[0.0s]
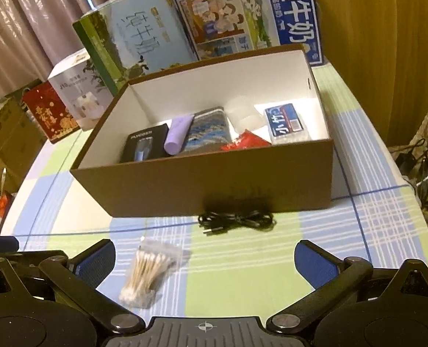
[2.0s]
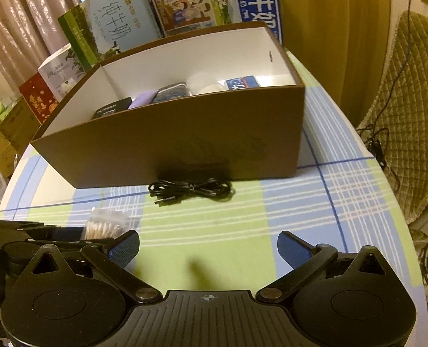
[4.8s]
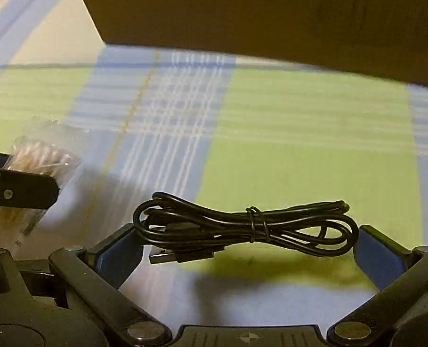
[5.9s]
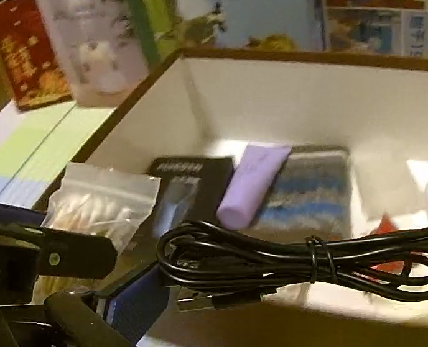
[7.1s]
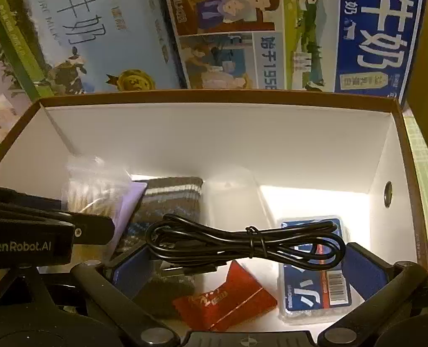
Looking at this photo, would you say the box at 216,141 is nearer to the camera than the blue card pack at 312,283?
No

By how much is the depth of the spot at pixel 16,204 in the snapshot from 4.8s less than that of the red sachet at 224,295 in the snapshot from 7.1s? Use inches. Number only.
3.1

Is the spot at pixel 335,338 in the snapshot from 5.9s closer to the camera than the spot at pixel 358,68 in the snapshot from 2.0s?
Yes

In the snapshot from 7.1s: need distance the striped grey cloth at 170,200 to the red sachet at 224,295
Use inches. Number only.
4.3

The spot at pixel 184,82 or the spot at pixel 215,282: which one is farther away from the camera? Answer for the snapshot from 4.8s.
spot at pixel 184,82

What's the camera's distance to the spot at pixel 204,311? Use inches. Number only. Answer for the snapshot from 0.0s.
11.5

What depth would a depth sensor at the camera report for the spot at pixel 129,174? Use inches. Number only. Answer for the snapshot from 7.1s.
13.5

